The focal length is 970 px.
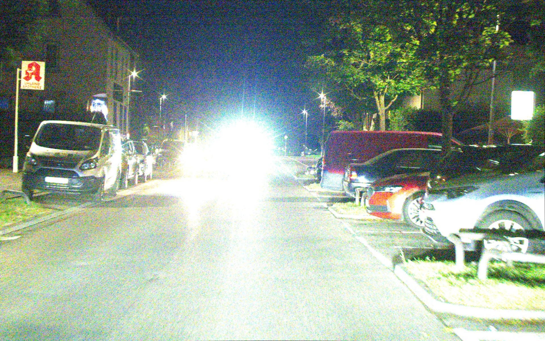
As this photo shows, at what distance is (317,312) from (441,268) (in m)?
2.35

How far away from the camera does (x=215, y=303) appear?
916 cm

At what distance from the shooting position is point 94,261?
40.0ft

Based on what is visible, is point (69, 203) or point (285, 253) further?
point (69, 203)

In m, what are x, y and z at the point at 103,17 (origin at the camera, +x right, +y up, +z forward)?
(-9.59, 8.48, 55.73)

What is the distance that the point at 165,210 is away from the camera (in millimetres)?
21422

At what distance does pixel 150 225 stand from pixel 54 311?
8783mm

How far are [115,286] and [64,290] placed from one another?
68 cm

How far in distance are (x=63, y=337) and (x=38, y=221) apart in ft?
33.0

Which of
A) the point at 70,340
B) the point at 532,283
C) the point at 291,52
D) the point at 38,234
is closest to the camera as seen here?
the point at 70,340

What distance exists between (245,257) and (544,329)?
18.6ft

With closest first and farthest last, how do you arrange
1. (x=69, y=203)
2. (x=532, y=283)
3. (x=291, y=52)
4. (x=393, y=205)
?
(x=532, y=283), (x=393, y=205), (x=69, y=203), (x=291, y=52)

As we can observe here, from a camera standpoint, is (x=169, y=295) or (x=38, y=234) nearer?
(x=169, y=295)

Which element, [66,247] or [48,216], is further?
[48,216]

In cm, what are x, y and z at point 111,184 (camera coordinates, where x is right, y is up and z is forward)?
(-398, -43, 2426)

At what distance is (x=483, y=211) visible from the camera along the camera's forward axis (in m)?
11.6

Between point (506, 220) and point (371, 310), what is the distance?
3.49m

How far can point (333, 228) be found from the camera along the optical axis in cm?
1718

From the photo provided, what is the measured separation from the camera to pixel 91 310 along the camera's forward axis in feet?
28.9

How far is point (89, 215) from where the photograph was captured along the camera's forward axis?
19.4 m

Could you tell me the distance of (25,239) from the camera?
14588 millimetres

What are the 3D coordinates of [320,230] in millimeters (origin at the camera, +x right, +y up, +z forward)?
(853, -1083, 16617)

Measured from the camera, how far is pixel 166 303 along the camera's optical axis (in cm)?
919
